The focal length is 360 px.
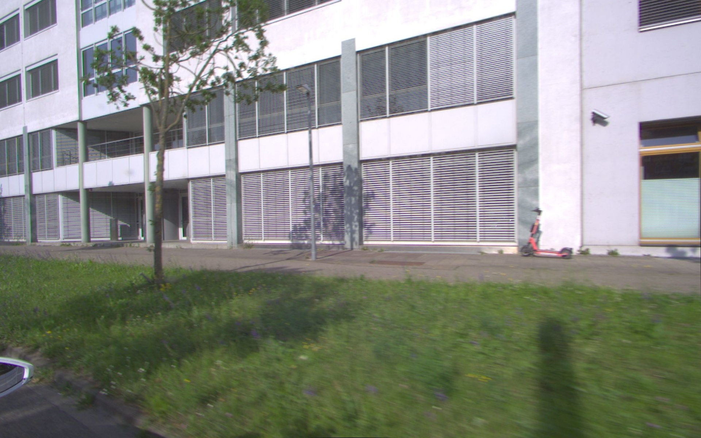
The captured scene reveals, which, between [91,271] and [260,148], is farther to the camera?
[260,148]

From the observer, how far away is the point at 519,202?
389 inches

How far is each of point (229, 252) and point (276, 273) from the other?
6.55 meters

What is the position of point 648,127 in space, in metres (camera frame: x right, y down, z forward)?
(7.39, -2.35, 8.90)

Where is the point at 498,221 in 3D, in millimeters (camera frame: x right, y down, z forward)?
(4311, -109, 10454)

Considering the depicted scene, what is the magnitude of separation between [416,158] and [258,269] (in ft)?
21.0

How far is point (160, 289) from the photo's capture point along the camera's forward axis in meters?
6.14

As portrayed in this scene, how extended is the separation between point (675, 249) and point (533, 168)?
363 cm

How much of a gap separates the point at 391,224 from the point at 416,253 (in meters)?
1.78

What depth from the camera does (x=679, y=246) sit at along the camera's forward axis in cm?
844

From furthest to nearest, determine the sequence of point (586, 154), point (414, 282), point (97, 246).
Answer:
1. point (97, 246)
2. point (586, 154)
3. point (414, 282)

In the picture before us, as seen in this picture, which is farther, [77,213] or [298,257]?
[77,213]

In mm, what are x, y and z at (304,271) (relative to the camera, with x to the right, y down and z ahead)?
(-1005, 952, 7730)

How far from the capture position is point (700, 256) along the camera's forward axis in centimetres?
830

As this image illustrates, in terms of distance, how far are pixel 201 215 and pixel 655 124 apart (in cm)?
1585

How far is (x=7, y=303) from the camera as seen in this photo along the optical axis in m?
5.15

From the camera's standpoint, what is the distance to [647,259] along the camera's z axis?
8.22 m

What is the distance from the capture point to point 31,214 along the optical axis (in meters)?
21.5

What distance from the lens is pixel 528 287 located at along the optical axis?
4911mm

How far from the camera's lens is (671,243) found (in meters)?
8.74

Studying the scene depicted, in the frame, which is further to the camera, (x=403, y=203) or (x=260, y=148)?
(x=260, y=148)

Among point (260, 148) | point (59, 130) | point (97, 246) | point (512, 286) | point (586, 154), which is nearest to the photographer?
point (512, 286)

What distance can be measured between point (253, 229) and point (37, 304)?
8513 mm
